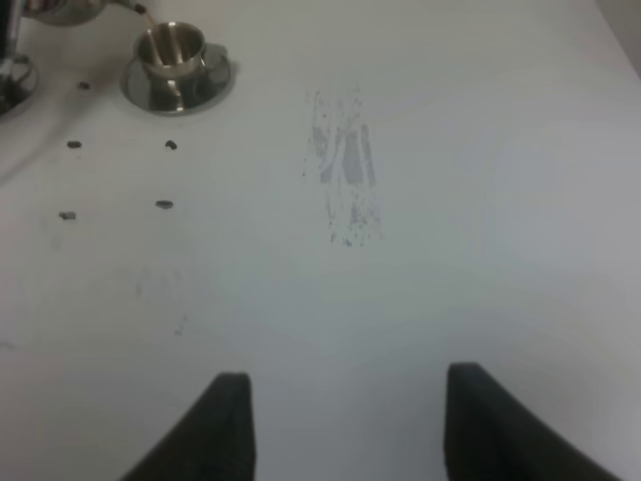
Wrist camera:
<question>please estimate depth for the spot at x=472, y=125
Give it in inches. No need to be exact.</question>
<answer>19</answer>
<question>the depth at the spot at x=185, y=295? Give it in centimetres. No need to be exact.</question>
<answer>41</answer>
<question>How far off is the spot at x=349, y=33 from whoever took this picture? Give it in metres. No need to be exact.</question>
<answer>0.56</answer>
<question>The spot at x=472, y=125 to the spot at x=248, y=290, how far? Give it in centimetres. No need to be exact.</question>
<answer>23</answer>
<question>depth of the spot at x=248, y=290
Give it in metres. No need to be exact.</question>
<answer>0.41</answer>
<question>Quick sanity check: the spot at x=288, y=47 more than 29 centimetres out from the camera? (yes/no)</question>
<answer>Yes.</answer>
